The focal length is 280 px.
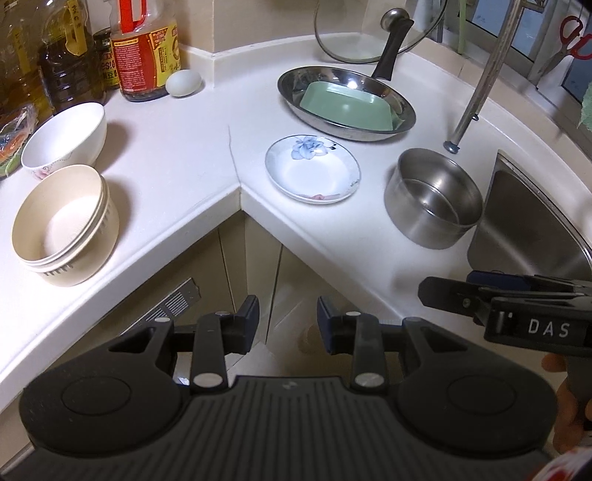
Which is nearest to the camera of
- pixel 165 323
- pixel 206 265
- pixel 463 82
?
pixel 165 323

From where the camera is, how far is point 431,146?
0.380m

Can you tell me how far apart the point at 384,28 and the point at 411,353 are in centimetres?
56.9

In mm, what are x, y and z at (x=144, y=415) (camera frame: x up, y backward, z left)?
(-39, -43, 30)

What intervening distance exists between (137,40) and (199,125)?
0.570 feet

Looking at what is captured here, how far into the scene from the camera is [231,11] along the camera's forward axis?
32.2 centimetres

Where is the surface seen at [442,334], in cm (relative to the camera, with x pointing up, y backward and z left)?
(-3.4, -7.7, -5.2)

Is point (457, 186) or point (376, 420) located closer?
point (376, 420)

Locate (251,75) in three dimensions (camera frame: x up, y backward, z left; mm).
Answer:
(282, -435, 64)

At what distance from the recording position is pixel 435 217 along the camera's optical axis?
22.5 cm

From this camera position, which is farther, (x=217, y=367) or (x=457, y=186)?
(x=457, y=186)

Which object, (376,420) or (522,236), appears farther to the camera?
(522,236)

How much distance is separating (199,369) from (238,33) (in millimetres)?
479

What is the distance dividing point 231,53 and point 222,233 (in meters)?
0.297

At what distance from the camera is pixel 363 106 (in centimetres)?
39.0

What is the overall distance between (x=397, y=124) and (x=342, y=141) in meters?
0.096

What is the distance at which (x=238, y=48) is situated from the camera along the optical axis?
0.388 m

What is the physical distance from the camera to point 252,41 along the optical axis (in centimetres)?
39.9

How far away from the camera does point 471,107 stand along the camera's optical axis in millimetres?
313

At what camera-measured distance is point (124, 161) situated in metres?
0.291

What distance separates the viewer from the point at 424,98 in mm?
489

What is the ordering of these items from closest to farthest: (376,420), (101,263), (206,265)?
(376,420) → (101,263) → (206,265)

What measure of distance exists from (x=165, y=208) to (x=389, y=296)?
9.00 inches
